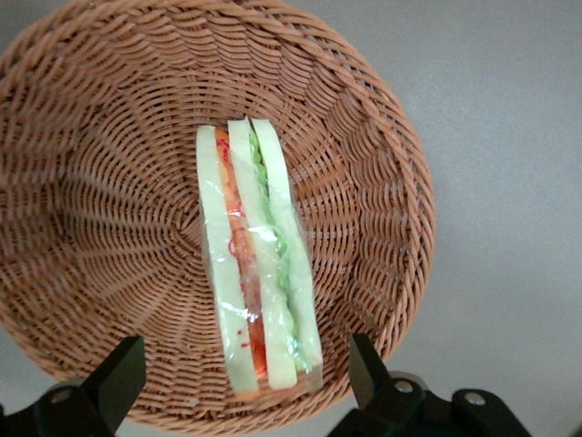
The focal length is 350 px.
In the wrist camera image, does the gripper need to move up or down to point straight at the sandwich at (257, 264)? Reply in plain English.
Going by the hand-eye camera, the hand must shift toward the sandwich at (257, 264) up.
In the wrist camera image, does the gripper need to move up or down to point straight at the basket at (109, 210)? Reply in plain English.
Going by the hand-eye camera, the hand must shift toward the basket at (109, 210) up.
Is the target, the basket at (109, 210), left or right of where the fingers are? Reply in plain English.
To center on the basket at (109, 210), the arm must translate left.
how far is the sandwich at (257, 264) off the gripper centerline, left or right? No need to be exact. Reply in plain English.
To line the gripper up with the sandwich at (257, 264), it needs to move 5 millimetres to the left.
If the gripper moves 200 millimetres in the direction it points, is it still short of the basket at (109, 210), or not? (Y/N)
N
